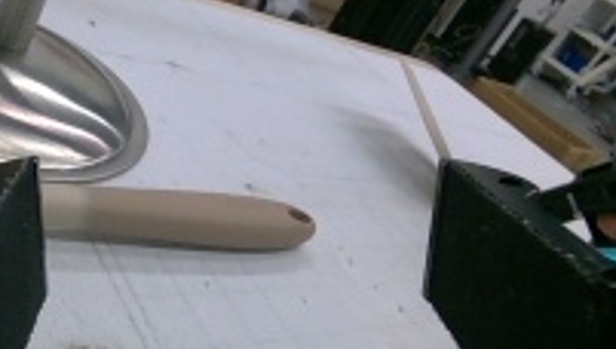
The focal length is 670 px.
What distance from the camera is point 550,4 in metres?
3.943

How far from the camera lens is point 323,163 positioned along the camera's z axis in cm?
40.3

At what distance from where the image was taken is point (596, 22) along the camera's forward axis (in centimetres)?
545.4

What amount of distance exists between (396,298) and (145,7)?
0.278 m

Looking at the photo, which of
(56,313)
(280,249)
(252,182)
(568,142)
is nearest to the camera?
(56,313)

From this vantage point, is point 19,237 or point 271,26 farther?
point 271,26

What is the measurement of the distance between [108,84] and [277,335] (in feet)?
0.521

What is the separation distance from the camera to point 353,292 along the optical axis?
30.2 cm

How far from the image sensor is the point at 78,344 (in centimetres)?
18.8

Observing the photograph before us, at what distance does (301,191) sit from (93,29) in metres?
0.160

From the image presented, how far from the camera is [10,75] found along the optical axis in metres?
0.273

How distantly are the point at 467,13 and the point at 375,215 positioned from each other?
3.661 m

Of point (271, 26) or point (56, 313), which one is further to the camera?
point (271, 26)

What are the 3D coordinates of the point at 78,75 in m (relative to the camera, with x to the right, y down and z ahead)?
(-0.112, -0.049, 0.311)

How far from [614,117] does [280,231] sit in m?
0.228

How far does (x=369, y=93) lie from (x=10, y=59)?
350 millimetres

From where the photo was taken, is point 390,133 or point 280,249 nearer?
point 280,249

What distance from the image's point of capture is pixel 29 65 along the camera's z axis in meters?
0.287

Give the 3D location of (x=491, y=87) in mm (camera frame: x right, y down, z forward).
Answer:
(601, -295, 2406)

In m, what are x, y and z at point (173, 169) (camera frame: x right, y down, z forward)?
(-0.062, -0.002, 0.301)

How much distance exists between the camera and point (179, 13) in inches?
19.31

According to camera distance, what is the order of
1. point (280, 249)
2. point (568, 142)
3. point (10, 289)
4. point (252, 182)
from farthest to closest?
point (568, 142)
point (252, 182)
point (280, 249)
point (10, 289)

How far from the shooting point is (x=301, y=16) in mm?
2668
